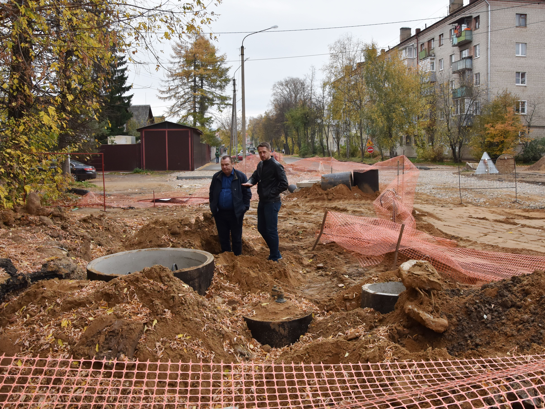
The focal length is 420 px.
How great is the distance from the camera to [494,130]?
3248cm

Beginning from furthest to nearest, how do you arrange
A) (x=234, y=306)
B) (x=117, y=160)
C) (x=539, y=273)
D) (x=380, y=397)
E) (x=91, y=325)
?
(x=117, y=160)
(x=234, y=306)
(x=539, y=273)
(x=91, y=325)
(x=380, y=397)

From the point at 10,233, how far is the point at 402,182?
9.77 meters

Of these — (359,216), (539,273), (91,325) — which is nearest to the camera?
(91,325)

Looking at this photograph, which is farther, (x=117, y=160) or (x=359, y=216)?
(x=117, y=160)

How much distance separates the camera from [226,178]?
6.32 meters

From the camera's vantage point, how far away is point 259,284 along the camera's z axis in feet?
17.2

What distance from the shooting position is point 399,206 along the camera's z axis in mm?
9739

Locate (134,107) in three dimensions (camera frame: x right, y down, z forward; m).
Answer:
(-19.02, -13.40, 57.24)

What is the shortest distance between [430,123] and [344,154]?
58.6 ft

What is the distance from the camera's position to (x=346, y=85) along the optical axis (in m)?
43.4

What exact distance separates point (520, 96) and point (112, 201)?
36806 mm

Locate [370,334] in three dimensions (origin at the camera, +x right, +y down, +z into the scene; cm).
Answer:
(85, 112, 359)

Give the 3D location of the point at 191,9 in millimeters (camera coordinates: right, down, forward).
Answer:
(-1332, -3222, 6876)

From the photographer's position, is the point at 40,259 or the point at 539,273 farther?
the point at 40,259

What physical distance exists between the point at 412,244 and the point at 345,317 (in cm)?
280

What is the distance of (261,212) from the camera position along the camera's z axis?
20.9 ft

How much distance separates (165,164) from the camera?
31572mm

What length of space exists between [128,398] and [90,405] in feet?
0.79

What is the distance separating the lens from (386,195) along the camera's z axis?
36.6 ft

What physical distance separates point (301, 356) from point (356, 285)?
194 centimetres

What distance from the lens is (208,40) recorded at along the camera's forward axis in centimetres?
3991

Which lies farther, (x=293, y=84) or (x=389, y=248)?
(x=293, y=84)
